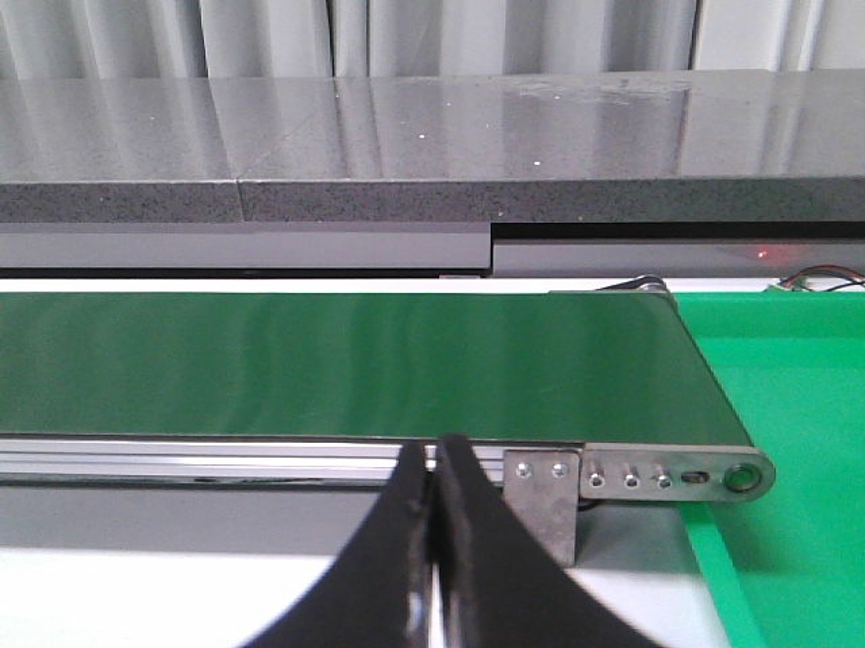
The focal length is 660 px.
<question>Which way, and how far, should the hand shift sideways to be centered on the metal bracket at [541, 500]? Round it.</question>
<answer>right by 5 cm</answer>
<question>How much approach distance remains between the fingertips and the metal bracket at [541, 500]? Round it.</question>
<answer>approx. 16 cm</answer>
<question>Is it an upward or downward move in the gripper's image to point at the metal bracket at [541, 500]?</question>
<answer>down</answer>
